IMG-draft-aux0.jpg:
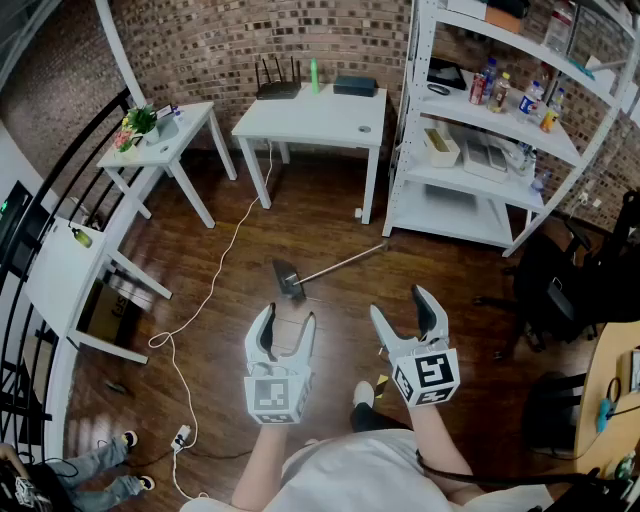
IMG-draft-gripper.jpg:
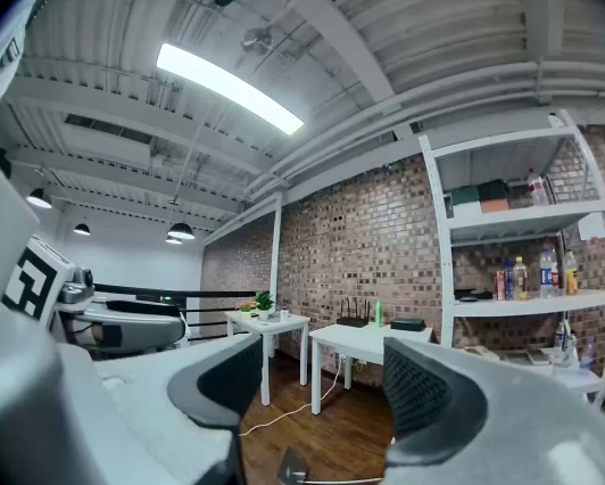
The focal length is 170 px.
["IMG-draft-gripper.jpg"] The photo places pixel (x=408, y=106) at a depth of 1.34 m.
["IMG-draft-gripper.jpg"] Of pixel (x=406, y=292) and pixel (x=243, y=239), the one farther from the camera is pixel (x=243, y=239).
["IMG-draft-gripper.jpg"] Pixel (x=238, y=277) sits 3.61 m from the camera.
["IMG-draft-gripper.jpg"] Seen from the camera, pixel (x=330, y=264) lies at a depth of 1.94 m.
